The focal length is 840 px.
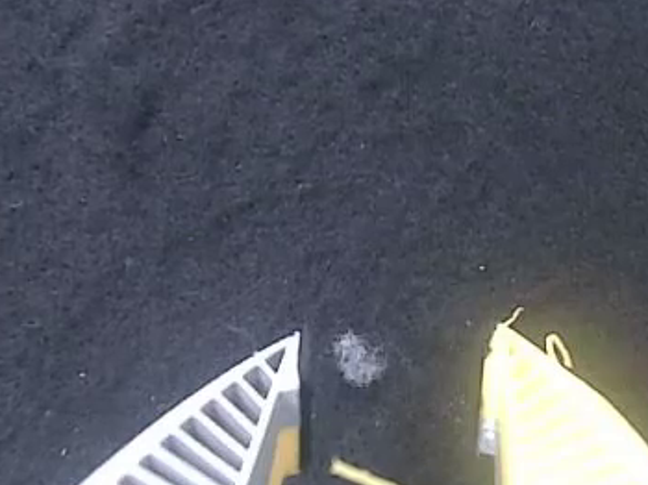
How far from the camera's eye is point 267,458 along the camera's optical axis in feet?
0.366

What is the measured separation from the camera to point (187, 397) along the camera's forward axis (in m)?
0.171

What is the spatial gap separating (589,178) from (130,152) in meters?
0.105

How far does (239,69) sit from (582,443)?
0.423ft

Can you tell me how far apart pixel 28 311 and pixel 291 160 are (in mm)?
64

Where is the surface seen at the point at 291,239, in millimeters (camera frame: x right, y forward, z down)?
(-7, 185, -1)

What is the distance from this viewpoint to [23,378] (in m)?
0.171

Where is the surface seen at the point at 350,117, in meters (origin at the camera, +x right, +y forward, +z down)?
(0.006, 0.198, -0.029)

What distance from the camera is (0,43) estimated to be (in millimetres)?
203

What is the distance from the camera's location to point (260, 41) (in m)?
0.206

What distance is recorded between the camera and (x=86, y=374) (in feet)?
0.563

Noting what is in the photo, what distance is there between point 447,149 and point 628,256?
4.8 centimetres

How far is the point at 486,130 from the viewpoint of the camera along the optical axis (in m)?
0.198

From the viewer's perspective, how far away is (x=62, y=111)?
19.6 centimetres

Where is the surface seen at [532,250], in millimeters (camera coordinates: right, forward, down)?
(47, 185, 2)

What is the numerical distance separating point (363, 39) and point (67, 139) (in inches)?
2.88

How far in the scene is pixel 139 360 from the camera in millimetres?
173
